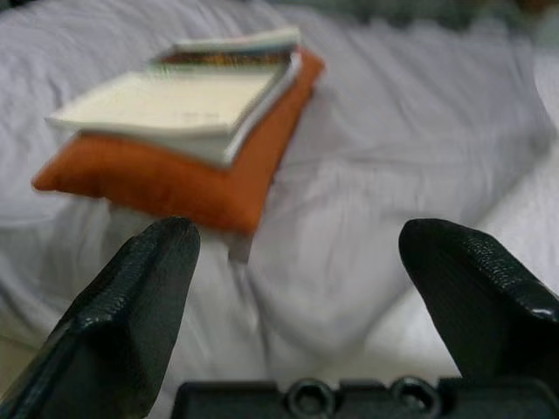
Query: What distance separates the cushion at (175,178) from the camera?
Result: 32.3 cm
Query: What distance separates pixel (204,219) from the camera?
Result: 32.3 cm
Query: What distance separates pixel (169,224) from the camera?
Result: 9.1 cm
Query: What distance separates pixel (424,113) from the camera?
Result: 63.8 cm
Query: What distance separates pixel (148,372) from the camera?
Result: 6.8 cm
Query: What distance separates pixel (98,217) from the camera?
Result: 42.1 cm
